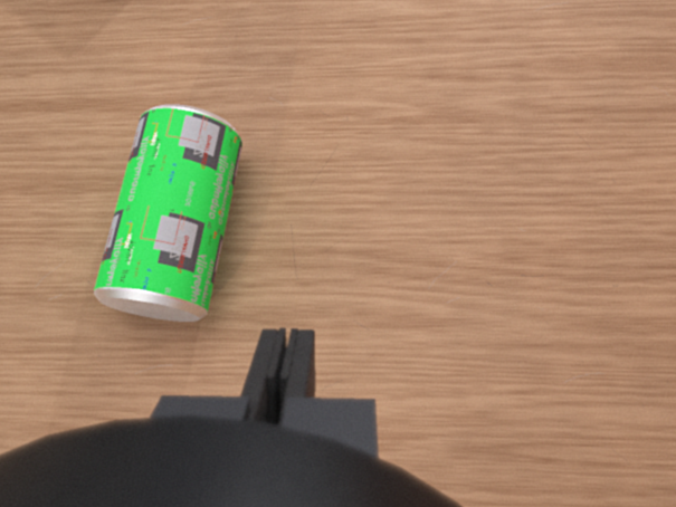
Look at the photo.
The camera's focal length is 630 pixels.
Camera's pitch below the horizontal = 71°
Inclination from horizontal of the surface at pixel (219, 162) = 62°
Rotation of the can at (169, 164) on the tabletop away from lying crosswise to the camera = 82°
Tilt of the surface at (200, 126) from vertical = 58°
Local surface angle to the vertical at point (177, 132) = 80°
